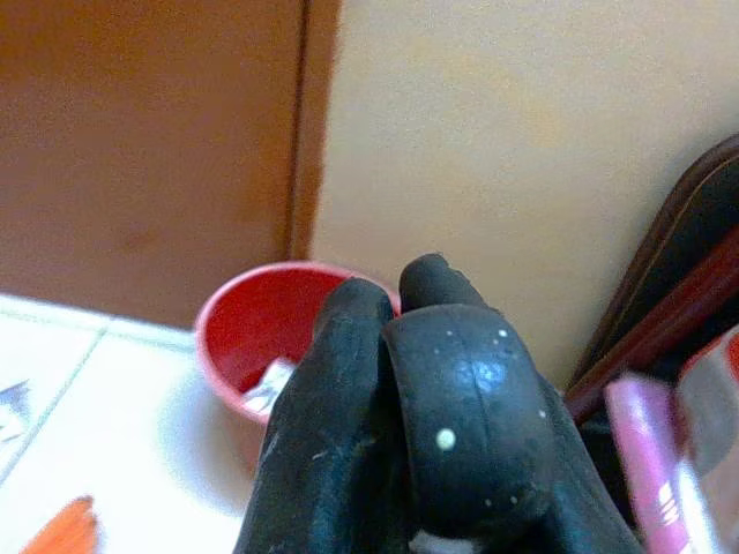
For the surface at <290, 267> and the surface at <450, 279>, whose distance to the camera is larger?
the surface at <290, 267>
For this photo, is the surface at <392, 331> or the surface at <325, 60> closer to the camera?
the surface at <392, 331>
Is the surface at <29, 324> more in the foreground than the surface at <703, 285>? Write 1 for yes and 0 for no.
0
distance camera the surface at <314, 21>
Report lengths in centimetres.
49.3 centimeters
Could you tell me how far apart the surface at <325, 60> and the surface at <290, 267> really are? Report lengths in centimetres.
30.6 centimeters
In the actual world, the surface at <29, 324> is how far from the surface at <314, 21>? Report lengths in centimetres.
76.5 centimeters
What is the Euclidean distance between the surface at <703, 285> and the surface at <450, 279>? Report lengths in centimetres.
55.4 centimeters
